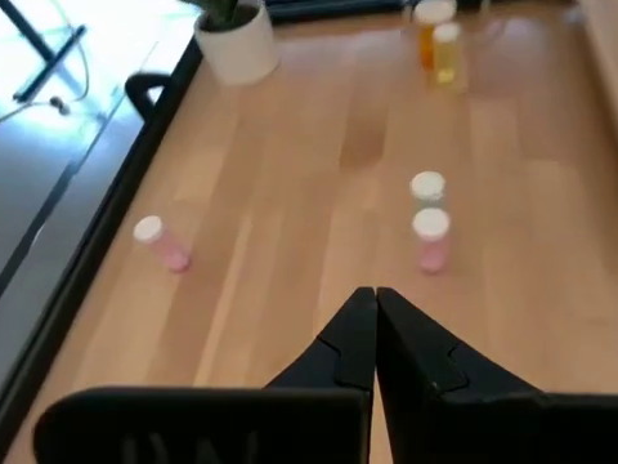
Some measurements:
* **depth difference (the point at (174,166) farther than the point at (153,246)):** 14 centimeters
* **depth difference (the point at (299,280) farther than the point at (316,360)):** 31 centimeters
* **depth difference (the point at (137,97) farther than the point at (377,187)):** 18 centimeters
